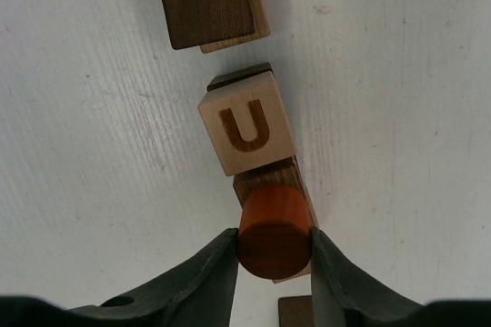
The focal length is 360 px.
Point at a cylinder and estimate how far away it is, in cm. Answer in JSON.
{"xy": [274, 231], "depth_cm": 13.1}
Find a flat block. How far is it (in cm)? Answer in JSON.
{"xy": [294, 183], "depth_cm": 15.9}
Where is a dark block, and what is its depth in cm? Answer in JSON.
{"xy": [205, 7], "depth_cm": 12.1}
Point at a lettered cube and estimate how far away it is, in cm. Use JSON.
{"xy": [245, 134], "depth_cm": 13.3}
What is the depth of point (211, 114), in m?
0.129
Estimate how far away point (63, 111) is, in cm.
18.0
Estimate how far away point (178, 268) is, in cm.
9.7
